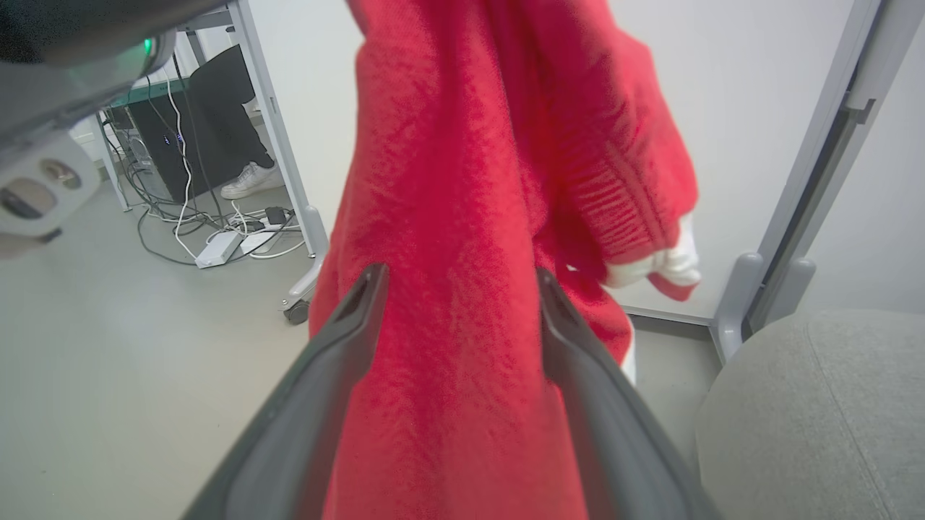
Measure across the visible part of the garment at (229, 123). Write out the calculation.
True span: about 46.1 cm
Edges: (212, 58), (242, 168)
Span in the image = sqrt((242 - 212)^2 + (168 - 58)^2) = 114 px
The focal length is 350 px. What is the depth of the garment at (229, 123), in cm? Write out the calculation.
Distance from the camera = focal length * true span / span in the image = 350 * 46.1 / 114 = 141.5 cm
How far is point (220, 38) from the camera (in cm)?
156.5
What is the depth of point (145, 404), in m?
0.717
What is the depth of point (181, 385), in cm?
75.4
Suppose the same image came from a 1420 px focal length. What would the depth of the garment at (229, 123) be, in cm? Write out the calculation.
Distance from the camera = focal length * true span / span in the image = 1420 * 46.1 / 114 = 574.2 cm
